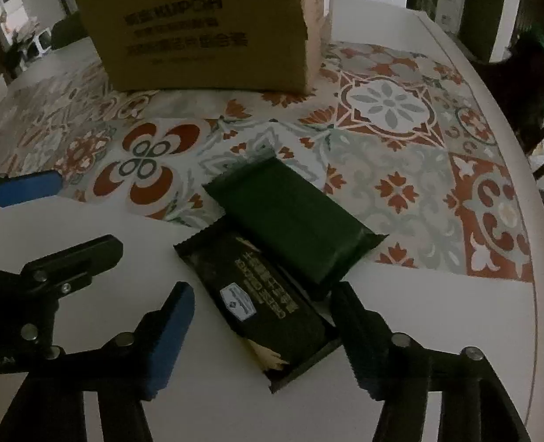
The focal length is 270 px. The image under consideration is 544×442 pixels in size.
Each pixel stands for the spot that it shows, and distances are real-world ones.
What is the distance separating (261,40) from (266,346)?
0.645 ft

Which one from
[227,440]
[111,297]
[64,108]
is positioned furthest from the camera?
[64,108]

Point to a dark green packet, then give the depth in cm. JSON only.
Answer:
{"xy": [293, 225], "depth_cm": 13.3}

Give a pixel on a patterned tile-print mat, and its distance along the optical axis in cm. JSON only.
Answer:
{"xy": [389, 156], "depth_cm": 16.8}

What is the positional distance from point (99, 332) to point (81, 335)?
15 millimetres

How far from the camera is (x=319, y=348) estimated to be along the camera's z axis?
0.102 m

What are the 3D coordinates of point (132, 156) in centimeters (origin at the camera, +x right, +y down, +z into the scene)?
(-11.1, -5.1, 19.2)

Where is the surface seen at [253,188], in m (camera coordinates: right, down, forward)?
(-0.010, -0.018, 0.147)

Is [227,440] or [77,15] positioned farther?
[77,15]

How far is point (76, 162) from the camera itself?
7.86 inches

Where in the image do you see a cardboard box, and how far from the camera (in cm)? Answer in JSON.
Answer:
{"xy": [209, 15], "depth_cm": 15.7}

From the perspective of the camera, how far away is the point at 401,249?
0.437 feet

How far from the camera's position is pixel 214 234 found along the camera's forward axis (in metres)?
0.141

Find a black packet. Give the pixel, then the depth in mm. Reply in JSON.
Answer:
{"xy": [262, 298], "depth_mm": 115}

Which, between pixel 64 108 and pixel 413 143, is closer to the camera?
pixel 413 143

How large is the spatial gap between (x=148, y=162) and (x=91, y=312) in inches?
4.51

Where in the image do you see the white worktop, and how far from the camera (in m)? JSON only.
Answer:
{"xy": [213, 415], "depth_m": 0.098}

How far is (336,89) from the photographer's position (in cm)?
21.3

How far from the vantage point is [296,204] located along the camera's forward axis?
140mm

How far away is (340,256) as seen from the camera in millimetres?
122

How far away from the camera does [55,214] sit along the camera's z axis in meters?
0.168
